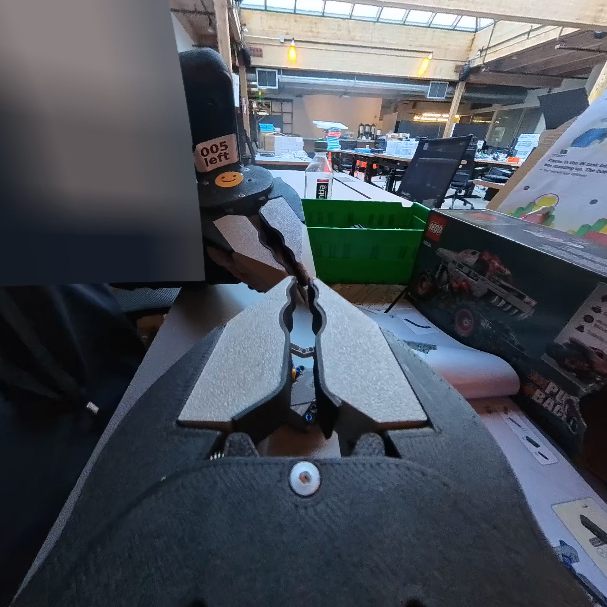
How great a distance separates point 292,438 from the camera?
0.713ft

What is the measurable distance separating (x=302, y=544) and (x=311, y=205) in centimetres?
57.8

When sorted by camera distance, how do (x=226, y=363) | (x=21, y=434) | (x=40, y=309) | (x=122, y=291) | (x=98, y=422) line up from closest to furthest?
1. (x=226, y=363)
2. (x=21, y=434)
3. (x=40, y=309)
4. (x=98, y=422)
5. (x=122, y=291)

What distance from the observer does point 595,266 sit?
0.646ft

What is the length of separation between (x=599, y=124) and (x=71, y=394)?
0.70 m

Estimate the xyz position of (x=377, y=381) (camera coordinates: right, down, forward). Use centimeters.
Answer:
(2.2, 2.3, 7.5)

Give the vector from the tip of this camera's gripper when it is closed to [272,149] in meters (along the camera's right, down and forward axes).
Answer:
(-0.460, -2.261, 3.613)

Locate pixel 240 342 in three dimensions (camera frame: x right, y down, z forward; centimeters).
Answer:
(-2.2, 1.3, 8.9)

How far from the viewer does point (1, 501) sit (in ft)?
0.64

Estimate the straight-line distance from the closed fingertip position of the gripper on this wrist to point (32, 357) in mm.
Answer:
264

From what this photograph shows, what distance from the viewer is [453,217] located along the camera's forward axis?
31.0 cm

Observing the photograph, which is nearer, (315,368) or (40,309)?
(315,368)

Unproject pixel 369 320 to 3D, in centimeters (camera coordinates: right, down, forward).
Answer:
(2.6, 0.7, 10.0)

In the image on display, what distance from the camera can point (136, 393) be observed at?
250 mm

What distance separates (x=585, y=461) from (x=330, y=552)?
284 millimetres

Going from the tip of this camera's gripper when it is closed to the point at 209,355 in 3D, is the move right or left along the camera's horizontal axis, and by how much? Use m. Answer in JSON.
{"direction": "left", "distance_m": 0.030}

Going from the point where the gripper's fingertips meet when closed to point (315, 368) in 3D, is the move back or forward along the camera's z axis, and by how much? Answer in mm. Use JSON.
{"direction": "back", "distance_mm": 62}

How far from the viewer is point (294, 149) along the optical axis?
12.122ft

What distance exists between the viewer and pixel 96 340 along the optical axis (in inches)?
11.84

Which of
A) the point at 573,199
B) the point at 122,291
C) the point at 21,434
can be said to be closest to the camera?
the point at 21,434

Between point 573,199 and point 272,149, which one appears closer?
point 573,199

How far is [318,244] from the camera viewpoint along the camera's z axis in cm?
40.2

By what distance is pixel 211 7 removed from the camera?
4613mm

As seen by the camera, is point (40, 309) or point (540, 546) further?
point (40, 309)

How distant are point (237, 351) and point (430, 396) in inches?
2.34

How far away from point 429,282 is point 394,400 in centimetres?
33.3

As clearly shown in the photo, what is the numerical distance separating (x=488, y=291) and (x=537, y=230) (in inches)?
3.46
